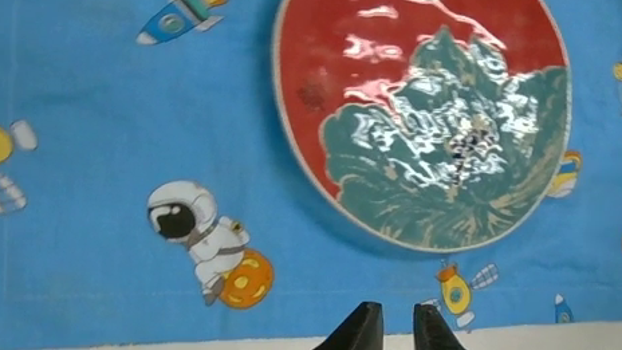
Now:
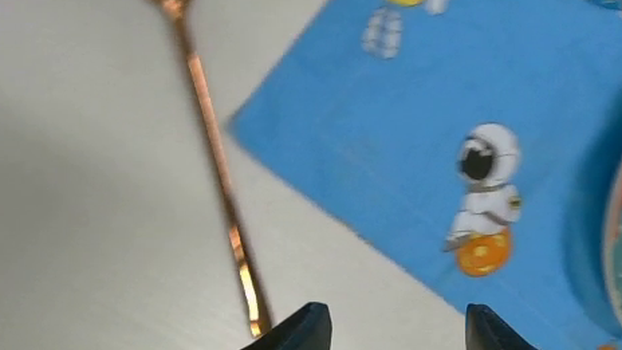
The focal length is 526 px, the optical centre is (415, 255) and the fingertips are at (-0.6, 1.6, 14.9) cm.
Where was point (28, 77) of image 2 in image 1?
out of view
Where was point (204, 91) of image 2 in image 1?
out of view
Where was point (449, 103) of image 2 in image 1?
[109, 199]
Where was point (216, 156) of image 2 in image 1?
out of view
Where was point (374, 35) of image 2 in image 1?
out of view
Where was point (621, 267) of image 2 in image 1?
[376, 207]
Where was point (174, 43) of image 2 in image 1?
out of view
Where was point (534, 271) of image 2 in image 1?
[308, 262]
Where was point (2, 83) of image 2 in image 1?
out of view
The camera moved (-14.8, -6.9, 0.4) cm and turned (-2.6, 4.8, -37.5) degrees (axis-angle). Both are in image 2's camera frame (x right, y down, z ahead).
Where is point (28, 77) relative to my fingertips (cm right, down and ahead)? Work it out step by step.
Same point in image 1: out of view, so can't triangulate
Estimated depth: about 19.5 cm
Right of the camera: about -14.5 cm
Down from the camera: about -6.7 cm
From the fingertips = (right, down, depth) - fingertips = (-14.5, -6.7, 19.5) - (-0.6, 1.6, 14.9) = (-13.9, -8.3, 4.6) cm
Between the fingers? no
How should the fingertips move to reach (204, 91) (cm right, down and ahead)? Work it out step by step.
Same point in image 1: out of view, so can't triangulate
Estimated depth: about 21.8 cm
Right of the camera = (x - centre x) * depth / focal length = (204 - 415) * 21.8 / 526 = -8.7 cm
Down from the camera = (y - centre y) * depth / focal length = (91 - 255) * 21.8 / 526 = -6.8 cm
From the fingertips = (right, down, depth) - fingertips = (-8.7, -6.8, 21.8) - (-0.6, 1.6, 14.9) = (-8.1, -8.4, 6.9) cm
Between the fingers? no
